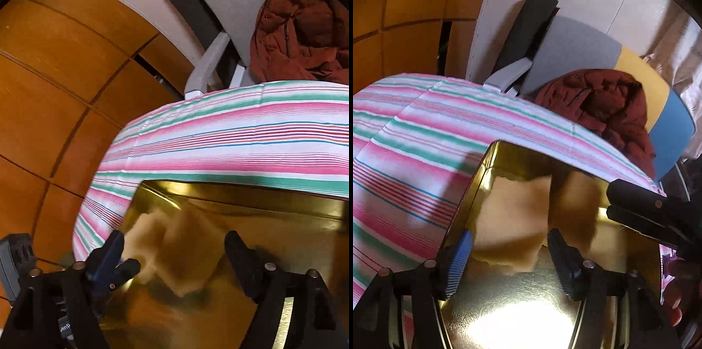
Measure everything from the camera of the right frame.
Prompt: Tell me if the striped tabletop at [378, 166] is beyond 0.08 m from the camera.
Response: Yep.

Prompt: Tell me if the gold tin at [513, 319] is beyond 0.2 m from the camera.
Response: Nope.

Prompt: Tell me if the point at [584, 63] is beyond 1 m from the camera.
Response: Nope.

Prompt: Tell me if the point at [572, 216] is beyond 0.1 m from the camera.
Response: Yep.

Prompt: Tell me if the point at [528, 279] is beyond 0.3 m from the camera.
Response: Nope.

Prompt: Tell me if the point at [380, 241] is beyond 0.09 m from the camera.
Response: Yep.

